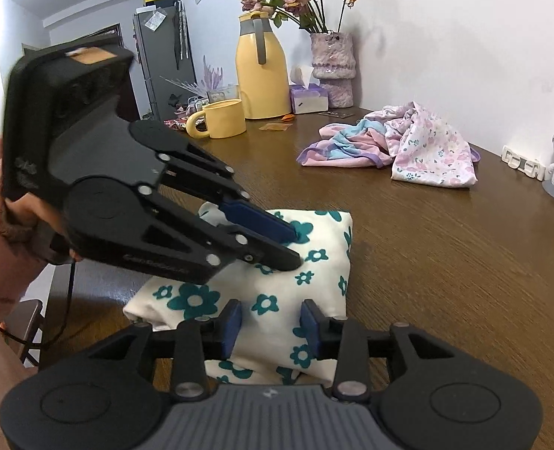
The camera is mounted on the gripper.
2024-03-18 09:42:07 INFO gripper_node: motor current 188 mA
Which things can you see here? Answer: I can see a black gripper, a white cloth with teal flowers, a yellow mug, a yellow jug, a vase of flowers, a pastel cloth, a brown table and a dark chair.
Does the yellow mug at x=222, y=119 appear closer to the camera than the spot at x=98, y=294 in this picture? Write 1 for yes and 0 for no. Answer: 0
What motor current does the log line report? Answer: The log line reports a motor current of 188 mA.
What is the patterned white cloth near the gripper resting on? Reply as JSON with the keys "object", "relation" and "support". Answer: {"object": "patterned white cloth", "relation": "on", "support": "brown table"}
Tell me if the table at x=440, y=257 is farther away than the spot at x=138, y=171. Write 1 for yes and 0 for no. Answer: 1
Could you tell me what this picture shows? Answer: A black robotic gripper is at a white cloth with a teal flower pattern on a brown table, with a mug, a jug, a vase and more cloth further back.
